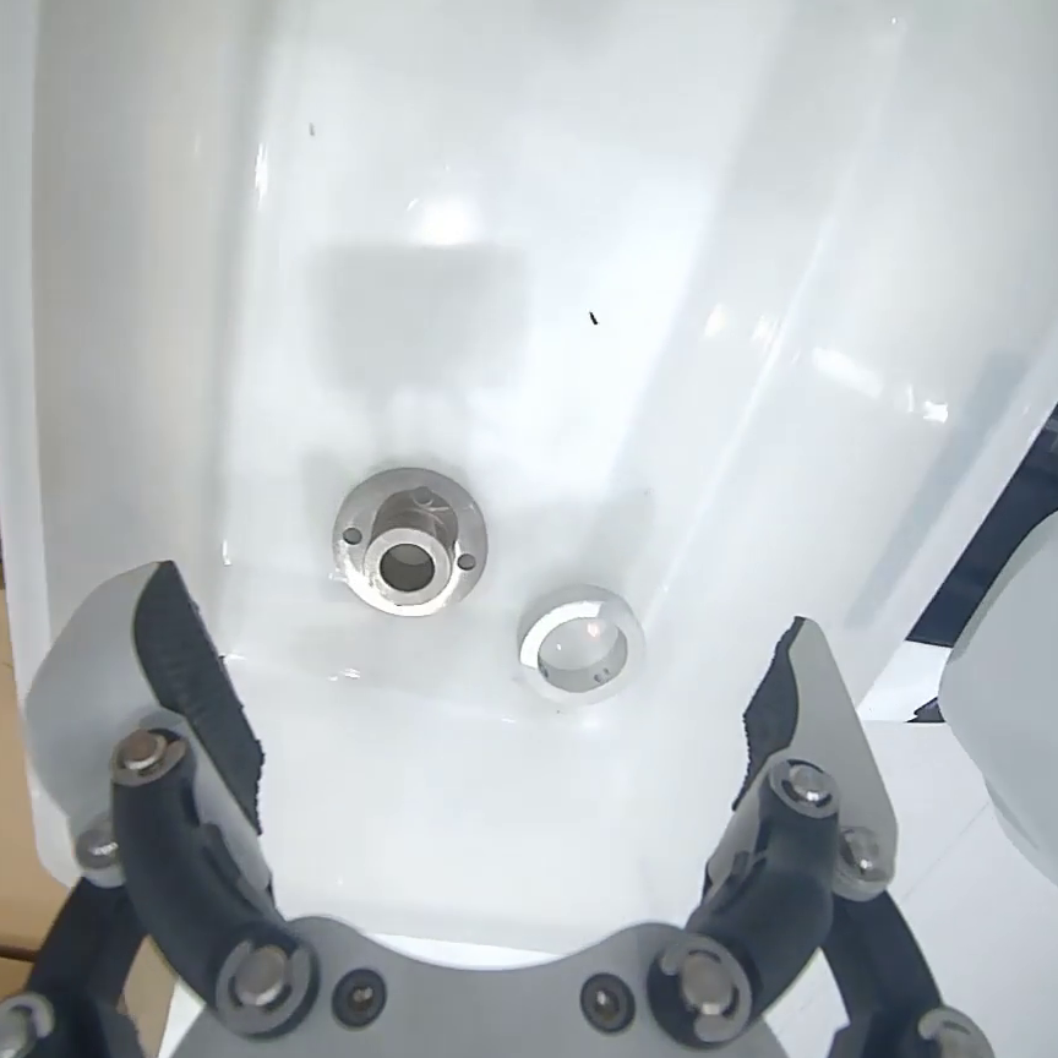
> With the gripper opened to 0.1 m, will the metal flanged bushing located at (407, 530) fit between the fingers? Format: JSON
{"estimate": true}
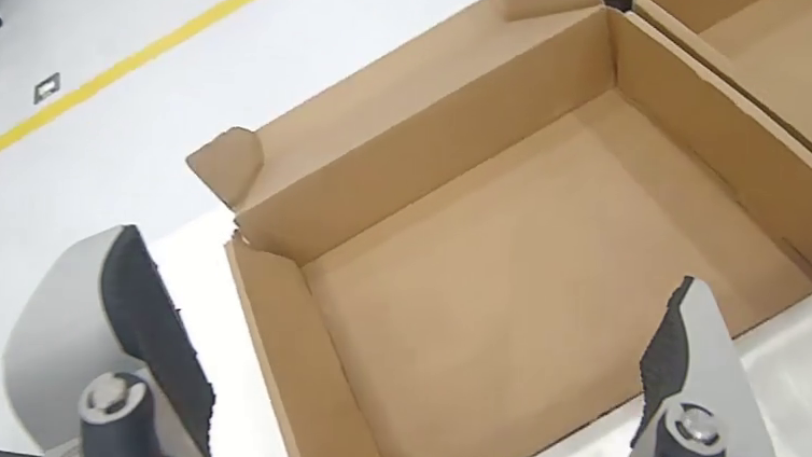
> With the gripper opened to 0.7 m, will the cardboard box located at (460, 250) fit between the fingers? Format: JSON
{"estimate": true}
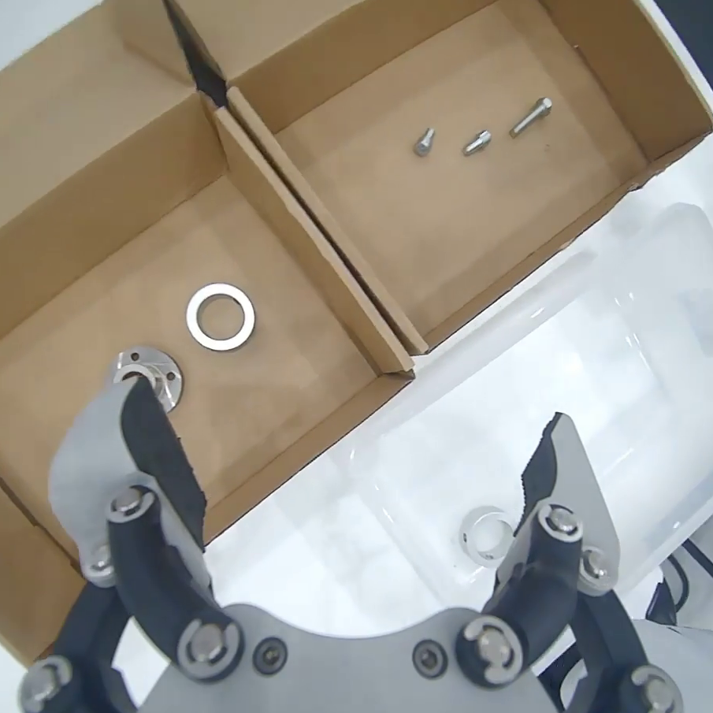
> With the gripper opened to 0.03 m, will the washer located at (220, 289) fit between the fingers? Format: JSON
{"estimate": false}
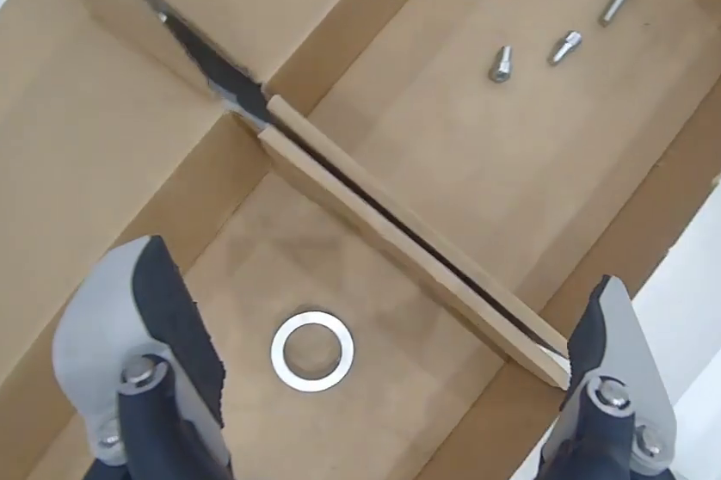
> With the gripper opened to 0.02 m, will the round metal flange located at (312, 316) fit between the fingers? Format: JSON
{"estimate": false}
